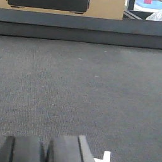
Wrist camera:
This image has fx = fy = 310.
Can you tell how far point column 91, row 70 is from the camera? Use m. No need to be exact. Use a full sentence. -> Point column 91, row 70 lies at roughly 0.71 m from the camera.
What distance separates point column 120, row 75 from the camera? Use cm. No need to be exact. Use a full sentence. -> The depth of point column 120, row 75 is 71 cm.
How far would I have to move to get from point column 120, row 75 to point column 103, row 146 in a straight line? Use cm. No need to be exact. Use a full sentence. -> The distance separating point column 120, row 75 and point column 103, row 146 is roughly 30 cm.
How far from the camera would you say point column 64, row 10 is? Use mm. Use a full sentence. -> From the viewpoint of this photo, point column 64, row 10 is 904 mm away.
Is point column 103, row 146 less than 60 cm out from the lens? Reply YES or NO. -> YES.
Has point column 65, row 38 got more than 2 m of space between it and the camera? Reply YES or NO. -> NO.
